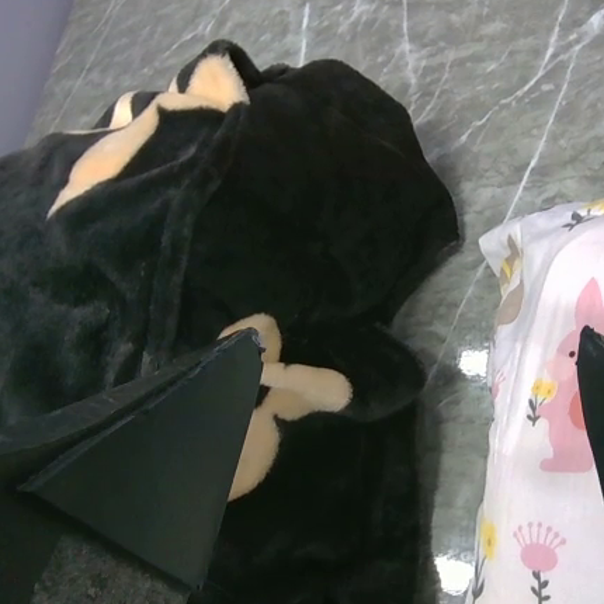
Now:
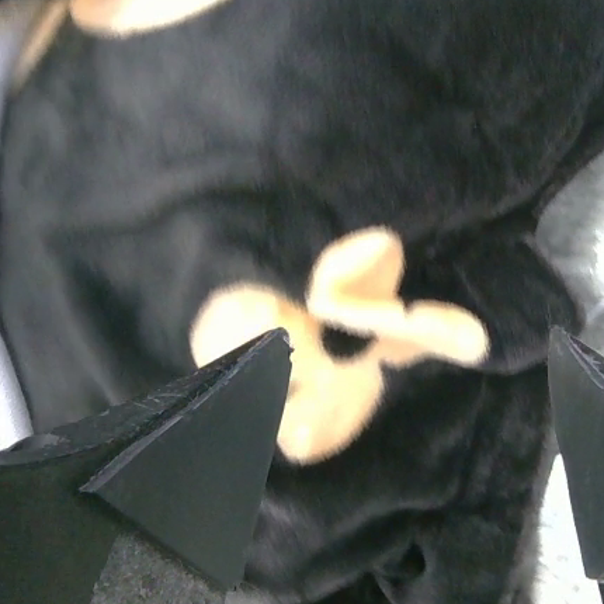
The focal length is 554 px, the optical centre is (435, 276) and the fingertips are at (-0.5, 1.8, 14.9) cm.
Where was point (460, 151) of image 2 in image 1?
[313, 266]
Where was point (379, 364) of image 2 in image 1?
[273, 416]
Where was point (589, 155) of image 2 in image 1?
[423, 270]
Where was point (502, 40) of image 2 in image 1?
[332, 194]
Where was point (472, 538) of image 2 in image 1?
[378, 577]
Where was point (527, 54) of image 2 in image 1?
[352, 202]
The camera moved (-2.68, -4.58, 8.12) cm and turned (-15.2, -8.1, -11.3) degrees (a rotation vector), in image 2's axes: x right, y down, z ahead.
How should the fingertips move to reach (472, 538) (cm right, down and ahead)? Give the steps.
Match in image 1: (378, 577)
Lens distortion: small
Corrected for the turn = (378, 577) rotated by (15.2, 8.1, 11.3) degrees = (420, 398)
Shift in y = 398 - 538 = -140 px
Pixels from centre = 398 - 276 = 122 px
Depth = (focal length * move down - pixels from centre * move ahead) / shift = (554 * (-4.58) - 122 * 8.12) / (-140) = (-2537.32 - 990.64) / (-140) = -3527.96 / (-140) = 25.2 cm
Right of the camera = (x - centre x) * depth / focal length = (472 - 435) * 25.2 / 554 = 1.7 cm
Down from the camera = (y - centre y) * depth / focal length = (538 - 276) * 25.2 / 554 = 11.9 cm
Offset = (right, down, depth) - fingertips = (1.7, 11.9, 25.2) - (-0.5, 1.8, 14.9) = (2.2, 10.1, 10.3) cm
If I closed now, would that point be between the fingertips? no
